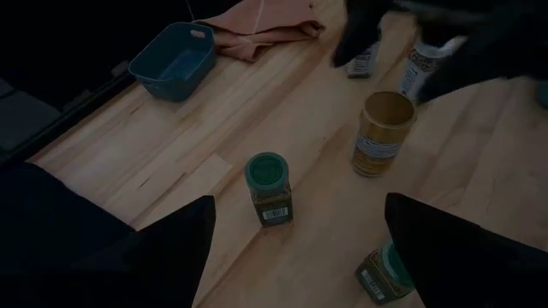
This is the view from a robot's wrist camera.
> Which way, left or right in the camera view, would the lid near column 267, row 169 need to slide to close the horizontal gap with the tan-lidded jar near column 389, row 111?
Right
> On the horizontal interval spanning the centers of the lid near column 267, row 169 and the tan-lidded jar near column 389, row 111, which end, left or right, is the lid near column 267, row 169 at?
Left
> Would a line sliding down from the top of the photo reach the tan-lidded jar near column 389, row 111 before the lid near column 267, row 169?
Yes
